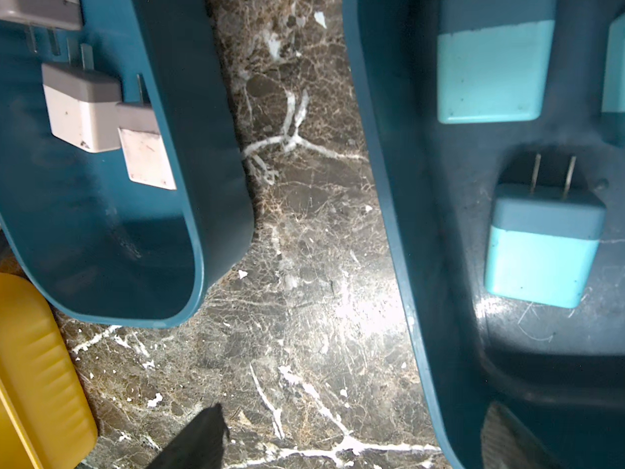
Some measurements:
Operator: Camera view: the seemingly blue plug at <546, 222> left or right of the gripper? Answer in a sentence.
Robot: In the photo, the seemingly blue plug at <546, 222> is found to the right of the gripper.
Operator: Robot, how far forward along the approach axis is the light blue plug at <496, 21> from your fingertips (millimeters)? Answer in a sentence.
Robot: For the fingertips to be even with the light blue plug at <496, 21>, the arm must advance 83 millimeters.
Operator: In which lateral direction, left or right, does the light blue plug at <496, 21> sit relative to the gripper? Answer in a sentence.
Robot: To bring the tool in line with the light blue plug at <496, 21>, nudge it right.
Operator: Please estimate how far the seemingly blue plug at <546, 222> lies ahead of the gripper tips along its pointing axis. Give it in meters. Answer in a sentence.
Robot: Looking down the gripper's axis, the fingertips are behind the seemingly blue plug at <546, 222> by 0.067 meters.
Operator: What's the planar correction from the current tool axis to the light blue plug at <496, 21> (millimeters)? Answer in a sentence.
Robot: To center the light blue plug at <496, 21> on the tool axis, the gripper moves 55 millimeters to the right and 97 millimeters up.
